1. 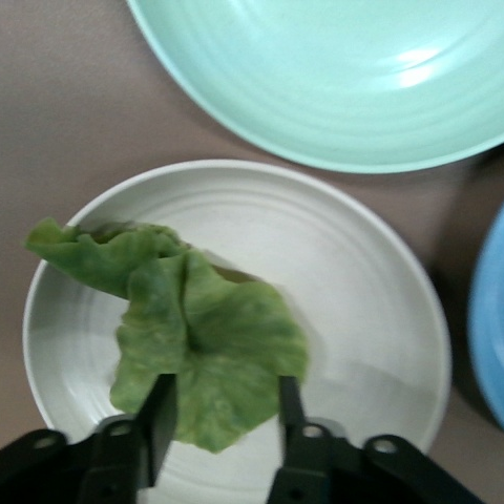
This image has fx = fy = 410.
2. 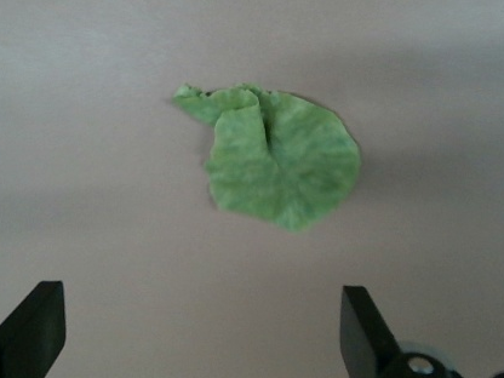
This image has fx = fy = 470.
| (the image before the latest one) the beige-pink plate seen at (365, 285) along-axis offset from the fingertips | 1.8cm |
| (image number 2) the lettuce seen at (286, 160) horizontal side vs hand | Right |
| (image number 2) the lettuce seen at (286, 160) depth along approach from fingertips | 18.9cm |
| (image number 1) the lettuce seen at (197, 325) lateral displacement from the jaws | Left: 1.5cm |
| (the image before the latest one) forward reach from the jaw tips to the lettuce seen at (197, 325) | 2.3cm |
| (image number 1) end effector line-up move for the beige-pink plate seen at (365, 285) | Right: 6.0cm, then up: 4.8cm |
